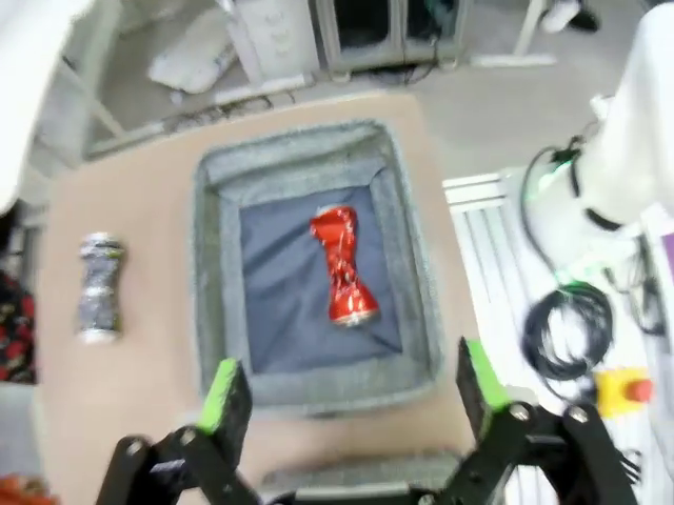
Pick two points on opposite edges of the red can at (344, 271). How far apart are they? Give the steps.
Actual size ≈ 12.1 cm
Edge pixels: (330, 206), (356, 323)
Size in pixels = √((356 − 330)² + (323 − 206)²) = 120 px
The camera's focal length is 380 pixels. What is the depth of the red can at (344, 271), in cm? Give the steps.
Depth = focal length × actual size / size in pixels = 380 × 12.1 / 120 = 38.3 cm
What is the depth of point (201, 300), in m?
0.35
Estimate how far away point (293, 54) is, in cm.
146.9
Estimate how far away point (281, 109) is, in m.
0.50
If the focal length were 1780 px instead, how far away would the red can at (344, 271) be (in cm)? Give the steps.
Depth = focal length × actual size / size in pixels = 1780 × 12.1 / 120 = 179.5 cm
